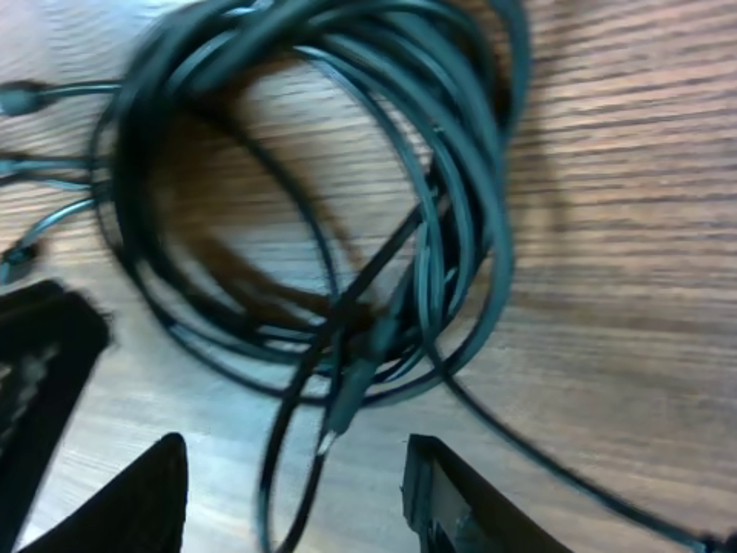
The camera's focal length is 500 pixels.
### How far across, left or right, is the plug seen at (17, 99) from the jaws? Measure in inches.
3.7 inches left

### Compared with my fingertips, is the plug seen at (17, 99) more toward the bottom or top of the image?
Top

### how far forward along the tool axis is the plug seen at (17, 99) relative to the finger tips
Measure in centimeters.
About 9.8 centimeters

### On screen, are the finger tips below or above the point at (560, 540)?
Above

